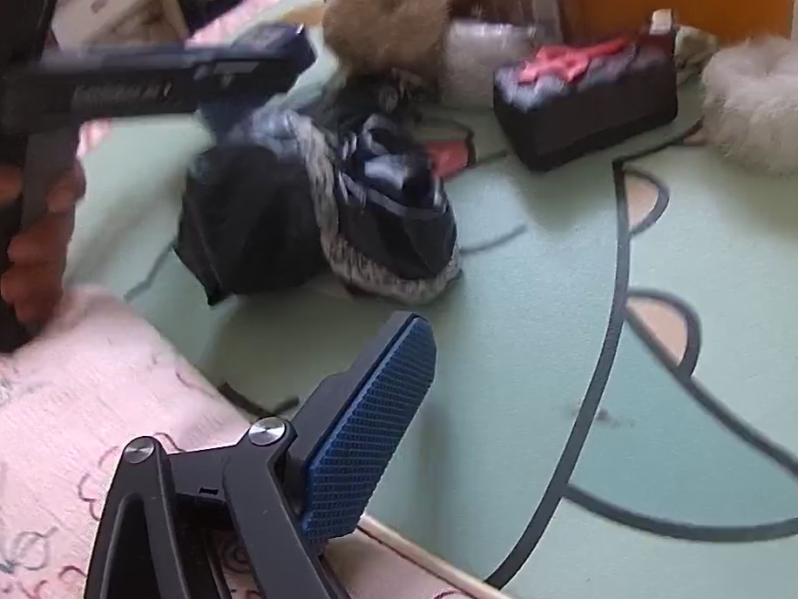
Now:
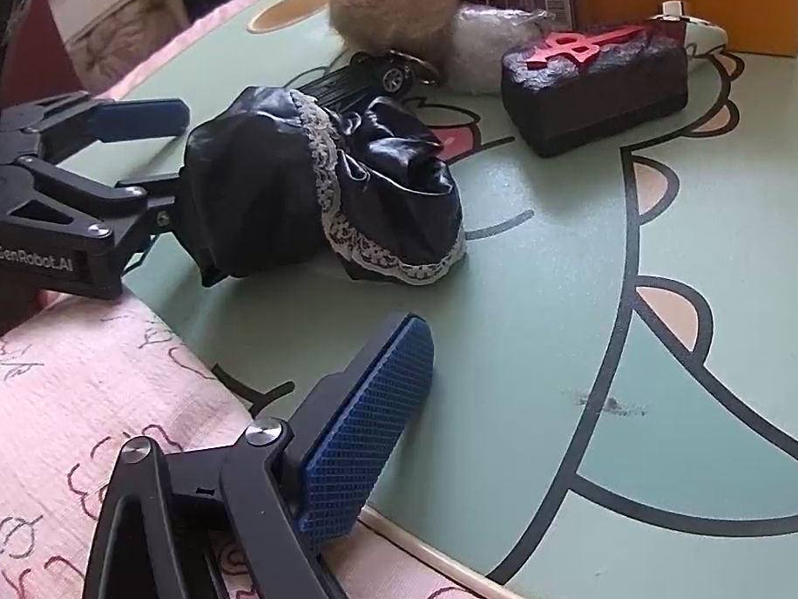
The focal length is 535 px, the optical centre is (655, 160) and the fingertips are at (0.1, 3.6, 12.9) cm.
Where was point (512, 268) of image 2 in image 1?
[506, 283]
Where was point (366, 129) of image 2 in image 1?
[362, 150]
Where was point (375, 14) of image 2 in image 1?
[368, 34]
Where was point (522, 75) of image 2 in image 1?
[512, 93]
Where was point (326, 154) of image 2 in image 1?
[323, 177]
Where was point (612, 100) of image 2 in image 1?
[602, 114]
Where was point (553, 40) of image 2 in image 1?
[543, 55]
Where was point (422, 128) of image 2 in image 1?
[418, 146]
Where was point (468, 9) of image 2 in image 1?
[459, 25]
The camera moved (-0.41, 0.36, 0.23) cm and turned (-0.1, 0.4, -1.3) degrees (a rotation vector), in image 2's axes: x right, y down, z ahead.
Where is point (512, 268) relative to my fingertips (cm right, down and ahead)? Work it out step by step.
Same point in image 1: (506, 283)
Lens distortion: small
With the camera's turn undone = (506, 283) rotated by (0.1, -0.4, 1.3) degrees = (499, 279)
Shift in x = 499 - 512 = -13 px
Pixels from centre = 499 - 655 = -156 px
Depth = (focal length * move right - pixels from centre * move ahead) / shift = (535 * (-0.41) - (-156) * 0.23) / (-13) = (-219.35 - (-35.88)) / (-13) = -183.47 / (-13) = 14.1 cm
Right of the camera ~ -3.9 cm
Down from the camera ~ 3.0 cm
Offset = (right, down, depth) - fingertips = (-3.9, 3.0, 14.1) - (0.1, 3.6, 12.9) = (-4.0, -0.6, 1.2) cm
Is that point where the fingertips would close? maybe
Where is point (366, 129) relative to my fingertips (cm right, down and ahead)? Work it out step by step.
Same point in image 1: (362, 150)
Lens distortion: too large to triangulate
Depth by eye ~ 13.5 cm
Right of the camera ~ -8.1 cm
Down from the camera ~ -0.9 cm
Offset = (right, down, depth) - fingertips = (-8.1, -0.9, 13.5) - (0.1, 3.6, 12.9) = (-8.2, -4.5, 0.6) cm
Is that point where the fingertips would close? no
